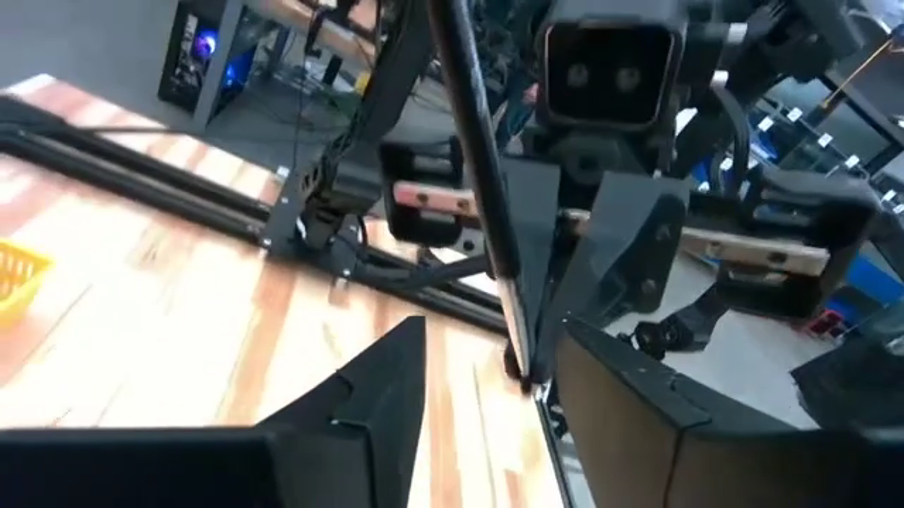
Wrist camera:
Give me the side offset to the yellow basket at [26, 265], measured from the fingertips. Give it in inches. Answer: left 14.3
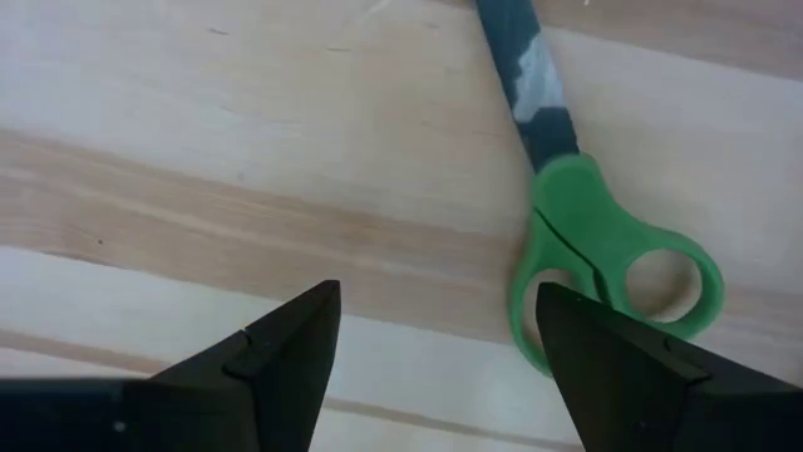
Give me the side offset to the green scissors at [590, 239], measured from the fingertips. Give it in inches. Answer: right 1.6
